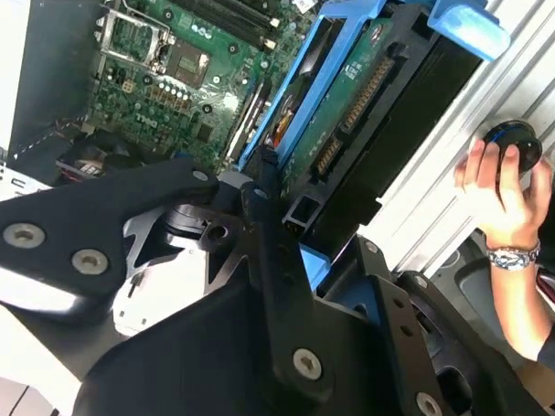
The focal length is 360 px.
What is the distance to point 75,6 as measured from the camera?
31.0 centimetres

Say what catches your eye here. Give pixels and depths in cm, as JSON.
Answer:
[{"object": "disk", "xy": [347, 98], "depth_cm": 11.3}]

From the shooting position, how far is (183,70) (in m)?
0.406

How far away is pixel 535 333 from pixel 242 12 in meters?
0.661

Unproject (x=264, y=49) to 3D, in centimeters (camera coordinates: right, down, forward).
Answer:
(-1.4, -16.7, 38.2)

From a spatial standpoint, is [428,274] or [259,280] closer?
[259,280]

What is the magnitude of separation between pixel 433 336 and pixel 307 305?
5.1 cm

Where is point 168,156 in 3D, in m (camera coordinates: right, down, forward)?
(-0.138, -0.065, 0.458)

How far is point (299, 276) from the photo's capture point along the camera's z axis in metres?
0.085

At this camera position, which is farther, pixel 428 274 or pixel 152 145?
pixel 428 274

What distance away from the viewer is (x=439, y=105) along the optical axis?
104 millimetres

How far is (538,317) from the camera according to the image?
23.23 inches

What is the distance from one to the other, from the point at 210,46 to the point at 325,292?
0.353 m

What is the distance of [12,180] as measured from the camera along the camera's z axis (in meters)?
0.306

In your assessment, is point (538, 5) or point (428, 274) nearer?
point (538, 5)

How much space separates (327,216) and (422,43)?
0.057 metres

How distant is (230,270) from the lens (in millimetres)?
98

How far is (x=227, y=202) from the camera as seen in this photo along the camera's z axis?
0.116 m
